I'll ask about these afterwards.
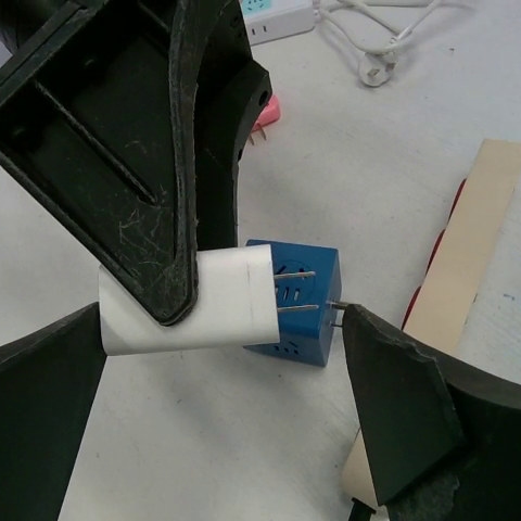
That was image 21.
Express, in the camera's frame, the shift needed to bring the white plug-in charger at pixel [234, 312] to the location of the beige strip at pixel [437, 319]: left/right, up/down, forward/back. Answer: 11.0 cm right, 1.6 cm down and 10.8 cm forward
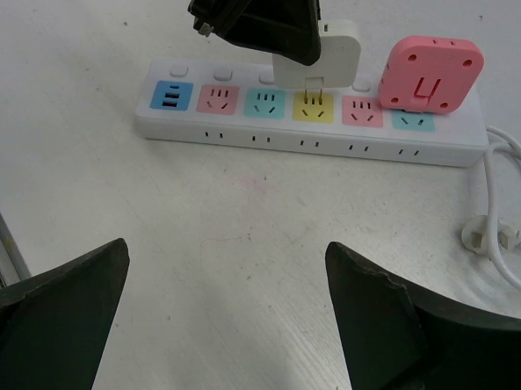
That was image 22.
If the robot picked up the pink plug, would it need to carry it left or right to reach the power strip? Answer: left
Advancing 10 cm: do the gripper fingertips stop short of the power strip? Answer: yes
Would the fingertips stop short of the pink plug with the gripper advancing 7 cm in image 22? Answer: yes
